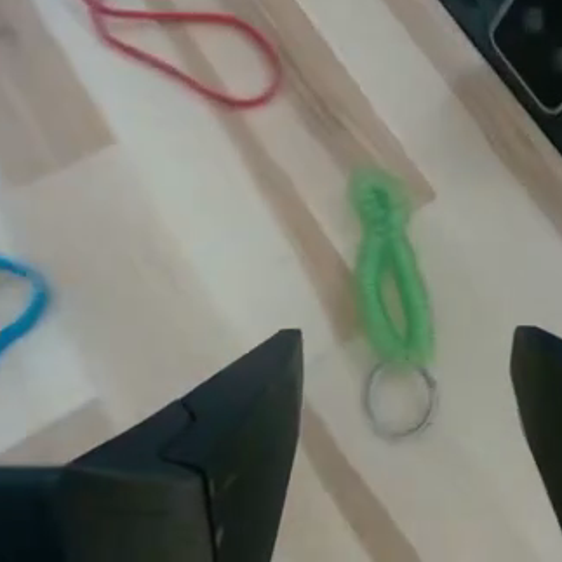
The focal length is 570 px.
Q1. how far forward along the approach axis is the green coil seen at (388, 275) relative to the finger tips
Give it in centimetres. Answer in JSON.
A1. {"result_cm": 8.3}

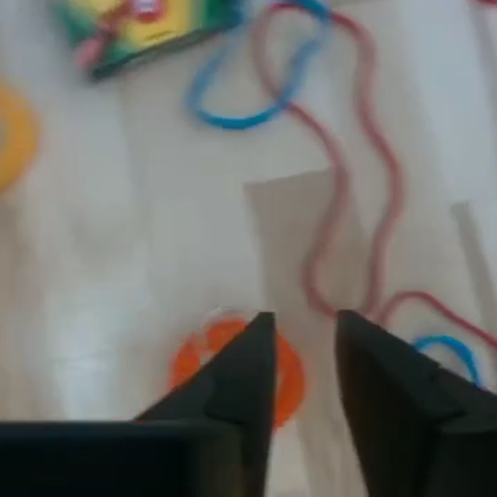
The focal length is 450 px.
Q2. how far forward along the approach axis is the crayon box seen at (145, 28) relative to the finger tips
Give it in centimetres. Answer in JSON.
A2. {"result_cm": 10.5}

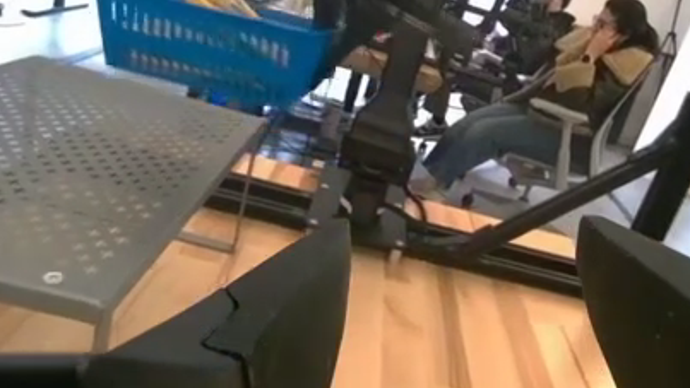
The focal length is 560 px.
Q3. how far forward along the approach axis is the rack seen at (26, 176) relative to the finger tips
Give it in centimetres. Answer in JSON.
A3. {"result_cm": 21.9}

